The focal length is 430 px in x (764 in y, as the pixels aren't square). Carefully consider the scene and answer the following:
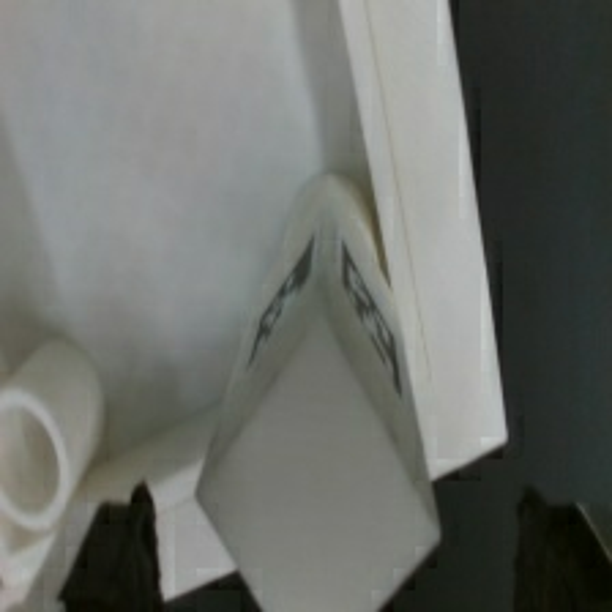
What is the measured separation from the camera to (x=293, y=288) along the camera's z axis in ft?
0.310

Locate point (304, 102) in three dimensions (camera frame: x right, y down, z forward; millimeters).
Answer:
(-2, -39, 149)

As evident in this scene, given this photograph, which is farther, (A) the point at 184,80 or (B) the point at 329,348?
(A) the point at 184,80

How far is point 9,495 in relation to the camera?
16.1 cm

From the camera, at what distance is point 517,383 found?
0.547 ft

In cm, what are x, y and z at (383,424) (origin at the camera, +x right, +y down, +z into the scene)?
(1.2, 1.2, 7.2)

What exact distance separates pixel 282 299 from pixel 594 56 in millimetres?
118

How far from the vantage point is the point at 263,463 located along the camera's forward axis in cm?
7.2

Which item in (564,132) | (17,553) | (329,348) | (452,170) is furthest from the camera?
(17,553)

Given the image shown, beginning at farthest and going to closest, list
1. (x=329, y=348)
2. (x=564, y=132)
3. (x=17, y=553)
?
1. (x=17, y=553)
2. (x=564, y=132)
3. (x=329, y=348)

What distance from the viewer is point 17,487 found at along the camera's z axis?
16.3cm

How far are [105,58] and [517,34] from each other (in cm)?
14.0

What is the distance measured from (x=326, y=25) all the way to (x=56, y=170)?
0.103 metres

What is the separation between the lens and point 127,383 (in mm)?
174

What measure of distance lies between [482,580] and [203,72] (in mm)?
161

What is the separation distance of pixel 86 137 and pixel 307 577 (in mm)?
128

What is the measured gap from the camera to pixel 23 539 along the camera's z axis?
0.171m

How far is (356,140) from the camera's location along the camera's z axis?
0.150 m

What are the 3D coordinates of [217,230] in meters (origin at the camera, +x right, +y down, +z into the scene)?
(-0.035, -0.015, 0.160)

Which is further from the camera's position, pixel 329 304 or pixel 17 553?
pixel 17 553

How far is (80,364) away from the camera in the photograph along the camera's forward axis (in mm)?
169

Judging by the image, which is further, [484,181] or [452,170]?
[484,181]

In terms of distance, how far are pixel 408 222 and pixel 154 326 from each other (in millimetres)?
100
